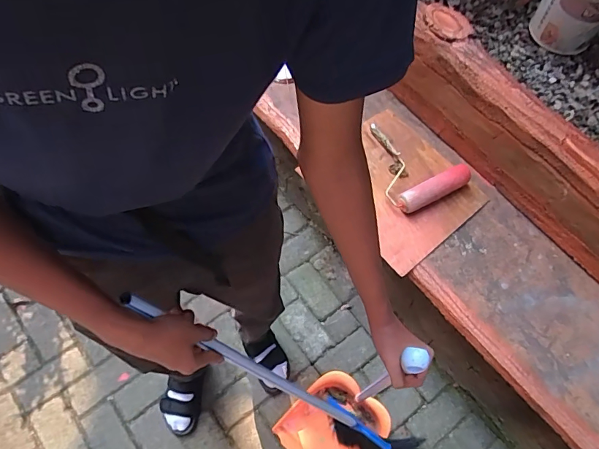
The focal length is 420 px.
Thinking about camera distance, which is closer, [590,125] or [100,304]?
[100,304]

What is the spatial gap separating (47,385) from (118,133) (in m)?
1.404

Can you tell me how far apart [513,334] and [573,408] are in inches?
8.42

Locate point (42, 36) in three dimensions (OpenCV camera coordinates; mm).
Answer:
(-123, -91, 228)

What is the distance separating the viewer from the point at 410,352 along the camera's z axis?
0.525 m

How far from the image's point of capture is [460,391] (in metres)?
1.314

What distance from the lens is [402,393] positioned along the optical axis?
4.269 feet

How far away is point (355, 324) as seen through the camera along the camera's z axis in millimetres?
1433

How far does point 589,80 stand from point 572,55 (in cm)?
9.8

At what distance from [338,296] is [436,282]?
0.468 m

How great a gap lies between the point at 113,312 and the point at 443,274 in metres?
0.873

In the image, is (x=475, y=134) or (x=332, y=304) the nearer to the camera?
(x=475, y=134)

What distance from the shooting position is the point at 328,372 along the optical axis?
4.248 feet

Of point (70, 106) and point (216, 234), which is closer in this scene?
point (70, 106)

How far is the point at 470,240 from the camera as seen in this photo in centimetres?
115.8

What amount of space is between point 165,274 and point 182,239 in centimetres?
12.1

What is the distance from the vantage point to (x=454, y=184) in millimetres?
1199

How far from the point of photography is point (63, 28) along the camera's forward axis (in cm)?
22.8

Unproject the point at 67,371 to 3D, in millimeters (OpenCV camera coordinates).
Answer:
(-728, 475, 1421)

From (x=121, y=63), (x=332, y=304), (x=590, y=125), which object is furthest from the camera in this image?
(x=332, y=304)

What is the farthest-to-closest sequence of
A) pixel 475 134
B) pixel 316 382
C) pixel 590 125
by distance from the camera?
pixel 316 382
pixel 475 134
pixel 590 125

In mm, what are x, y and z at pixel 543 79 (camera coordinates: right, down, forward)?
(677, -399, 1096)

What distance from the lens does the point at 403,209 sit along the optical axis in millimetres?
1171
